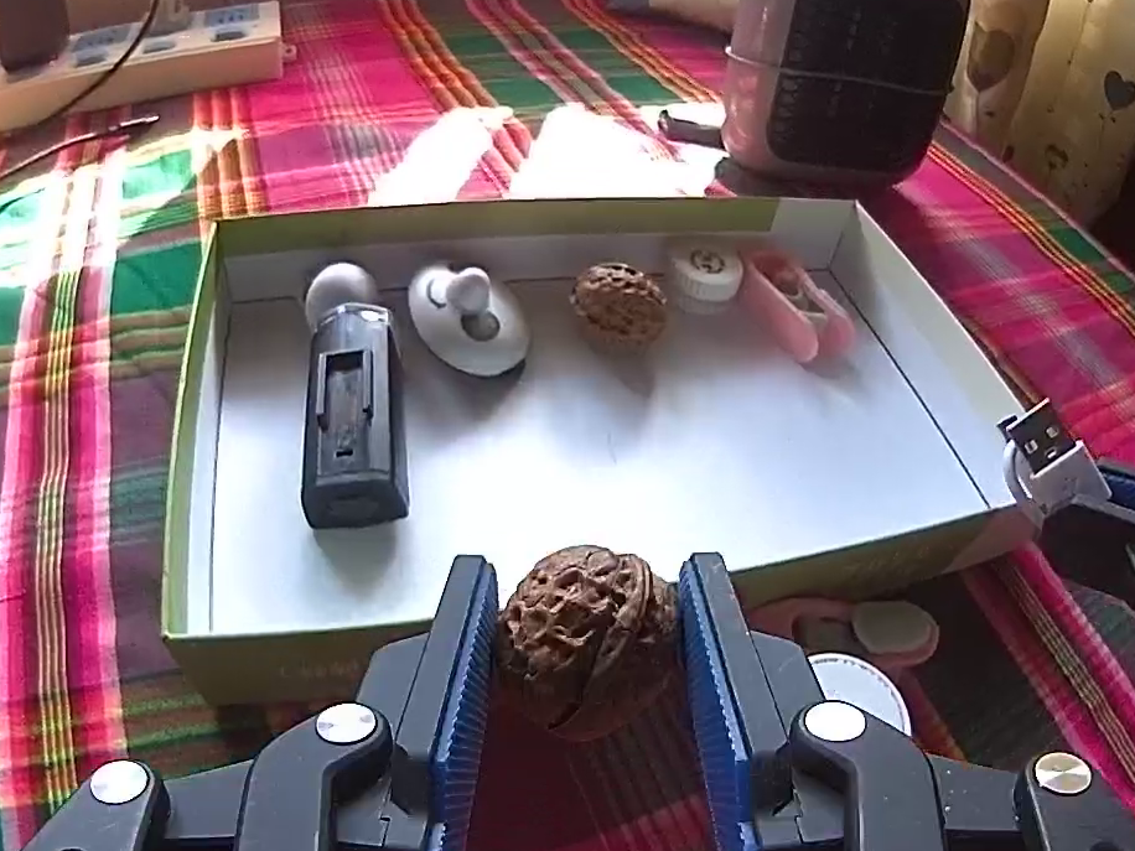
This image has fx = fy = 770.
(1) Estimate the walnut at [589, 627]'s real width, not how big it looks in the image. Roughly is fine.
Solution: about 0.03 m
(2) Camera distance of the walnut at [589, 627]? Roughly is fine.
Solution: about 0.10 m
